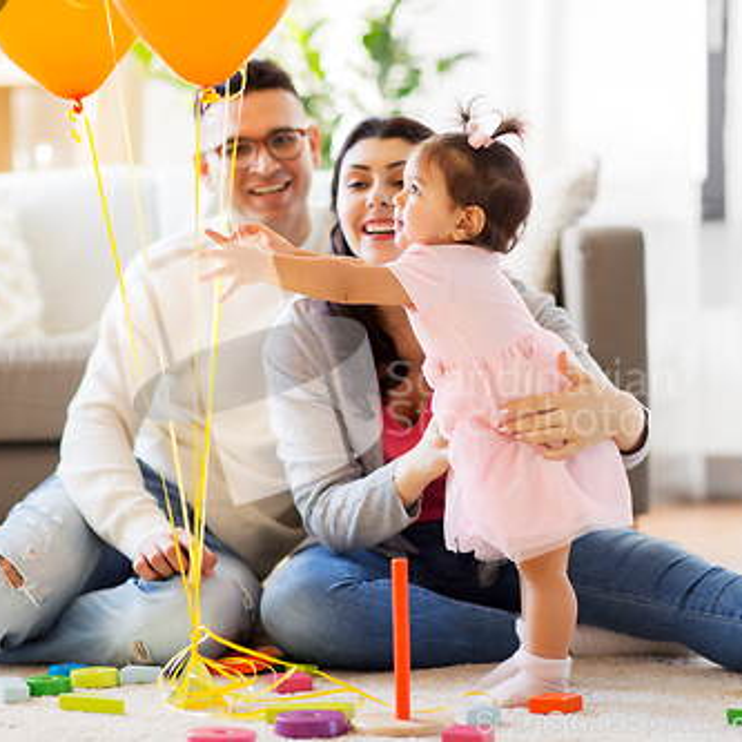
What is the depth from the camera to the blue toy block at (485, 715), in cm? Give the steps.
Edge pixels: (466, 713), (500, 714)
True span across the view ≈ 3.2 cm
Span in the image = √((500 − 466)² + (714 − 713)²) = 34 px
Focal length ≈ 1080 px
Distance = focal length × true span / span in the image = 1080 × 3.2 / 34 = 101.6 cm
